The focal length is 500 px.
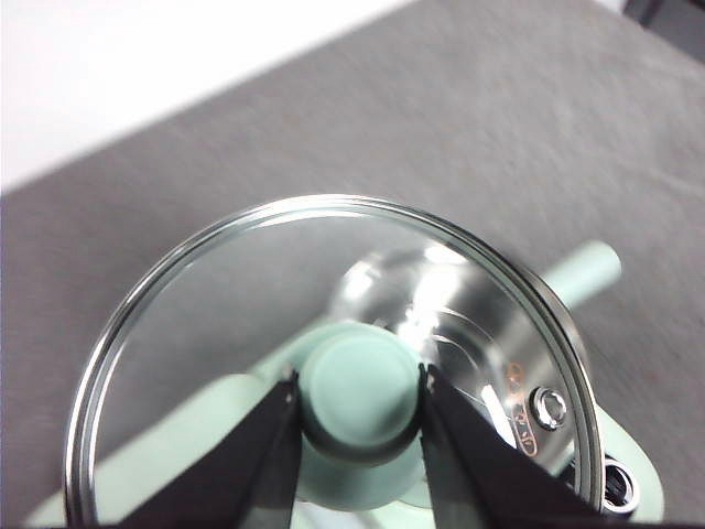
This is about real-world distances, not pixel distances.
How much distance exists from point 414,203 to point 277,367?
41.5 centimetres

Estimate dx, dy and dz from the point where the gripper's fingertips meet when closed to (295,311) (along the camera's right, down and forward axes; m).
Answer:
(-0.026, -0.012, 0.070)

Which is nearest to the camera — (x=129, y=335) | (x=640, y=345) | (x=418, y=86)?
(x=129, y=335)

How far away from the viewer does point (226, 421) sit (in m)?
0.176

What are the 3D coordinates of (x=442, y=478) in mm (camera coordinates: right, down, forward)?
(16, 42, 100)

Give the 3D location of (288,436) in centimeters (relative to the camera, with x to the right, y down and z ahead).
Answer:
(-1.5, 3.5, 10.1)

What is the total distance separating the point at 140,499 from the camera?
0.505 ft

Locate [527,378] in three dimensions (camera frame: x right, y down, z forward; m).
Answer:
(0.056, 0.038, 0.169)

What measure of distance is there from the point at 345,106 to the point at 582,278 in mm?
353

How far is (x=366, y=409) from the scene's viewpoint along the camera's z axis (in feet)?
0.365

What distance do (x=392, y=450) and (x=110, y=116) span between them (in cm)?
51.7

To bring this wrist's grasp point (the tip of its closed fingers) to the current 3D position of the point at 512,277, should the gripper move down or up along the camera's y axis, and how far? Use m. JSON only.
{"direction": "up", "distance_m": 0.025}

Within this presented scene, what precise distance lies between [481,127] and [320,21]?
24.2 centimetres

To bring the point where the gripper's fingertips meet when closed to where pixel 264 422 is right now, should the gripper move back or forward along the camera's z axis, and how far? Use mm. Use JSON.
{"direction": "back", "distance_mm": 29}

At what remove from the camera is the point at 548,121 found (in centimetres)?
61.6

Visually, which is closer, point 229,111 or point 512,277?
point 512,277

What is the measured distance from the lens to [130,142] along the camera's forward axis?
529mm

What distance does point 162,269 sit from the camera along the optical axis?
16.9cm

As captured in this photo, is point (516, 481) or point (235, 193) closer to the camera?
point (516, 481)

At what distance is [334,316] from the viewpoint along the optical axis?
193 mm

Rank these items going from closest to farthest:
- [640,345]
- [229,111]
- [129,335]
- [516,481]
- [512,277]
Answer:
[516,481], [129,335], [512,277], [640,345], [229,111]

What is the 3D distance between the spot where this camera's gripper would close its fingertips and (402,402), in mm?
14

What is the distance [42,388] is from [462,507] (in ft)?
1.348

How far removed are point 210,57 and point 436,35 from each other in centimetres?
30.9

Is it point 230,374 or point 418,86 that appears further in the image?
point 418,86

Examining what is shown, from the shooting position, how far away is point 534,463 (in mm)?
79

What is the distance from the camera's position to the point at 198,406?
17.8 centimetres
